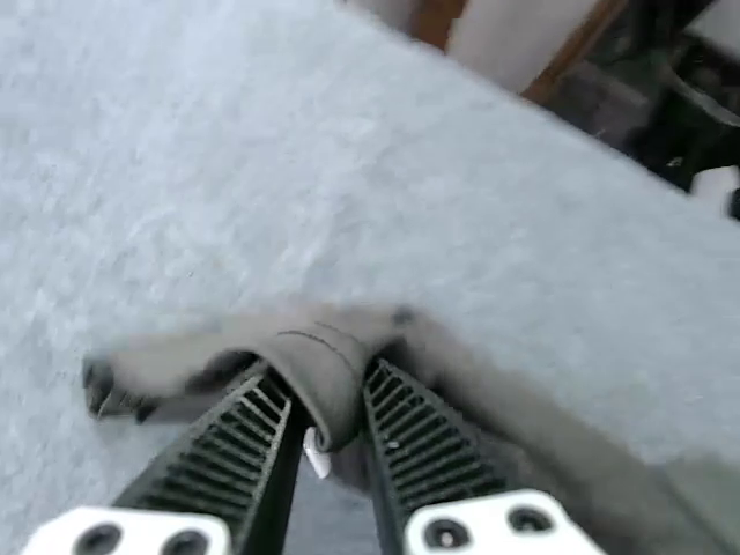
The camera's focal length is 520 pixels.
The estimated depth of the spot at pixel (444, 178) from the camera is 41.3 cm.
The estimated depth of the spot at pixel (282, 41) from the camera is 43.7 cm.
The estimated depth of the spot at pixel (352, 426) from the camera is 11.8 cm.
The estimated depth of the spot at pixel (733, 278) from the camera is 41.5 cm.
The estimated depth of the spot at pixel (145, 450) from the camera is 31.7 cm.
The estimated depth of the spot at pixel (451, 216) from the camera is 40.2 cm.
